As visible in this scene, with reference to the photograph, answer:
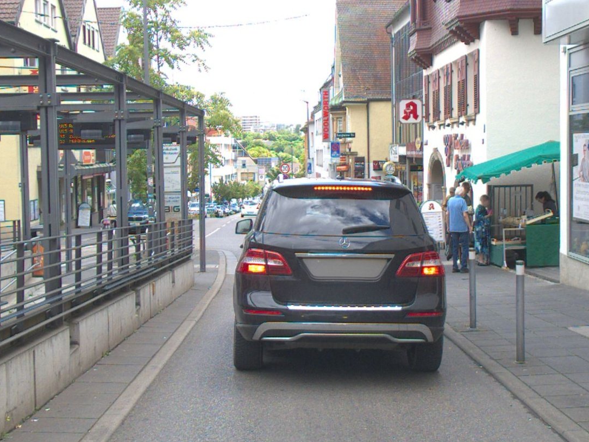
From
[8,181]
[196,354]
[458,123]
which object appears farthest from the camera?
[8,181]

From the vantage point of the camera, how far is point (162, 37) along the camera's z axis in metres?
25.4

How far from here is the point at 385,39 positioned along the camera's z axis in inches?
2331

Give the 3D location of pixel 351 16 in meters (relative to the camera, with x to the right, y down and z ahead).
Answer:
(3.94, -13.36, 59.97)

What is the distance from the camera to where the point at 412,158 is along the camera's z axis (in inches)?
1941

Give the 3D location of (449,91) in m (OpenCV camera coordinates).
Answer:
(4.58, -3.62, 25.74)

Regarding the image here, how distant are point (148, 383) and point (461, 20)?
1602 centimetres

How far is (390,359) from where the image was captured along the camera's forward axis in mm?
7915

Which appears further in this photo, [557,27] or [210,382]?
[557,27]

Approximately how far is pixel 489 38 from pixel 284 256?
15145 mm

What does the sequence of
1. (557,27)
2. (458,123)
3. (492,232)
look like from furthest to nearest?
1. (458,123)
2. (492,232)
3. (557,27)

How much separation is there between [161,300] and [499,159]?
10.2 metres

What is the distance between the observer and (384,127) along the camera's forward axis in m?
56.9

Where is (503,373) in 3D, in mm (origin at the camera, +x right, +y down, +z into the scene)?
(1897, 1316, 7964)

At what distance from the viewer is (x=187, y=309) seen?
1255 centimetres

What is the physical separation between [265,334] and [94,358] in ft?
5.74

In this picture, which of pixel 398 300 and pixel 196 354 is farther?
pixel 196 354

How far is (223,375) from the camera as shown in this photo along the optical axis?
794 centimetres

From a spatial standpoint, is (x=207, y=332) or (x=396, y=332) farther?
(x=207, y=332)

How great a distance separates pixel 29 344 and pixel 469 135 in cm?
1861

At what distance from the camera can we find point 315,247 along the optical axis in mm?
7351

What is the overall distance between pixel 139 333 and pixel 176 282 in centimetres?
350

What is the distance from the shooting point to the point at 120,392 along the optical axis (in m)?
7.16
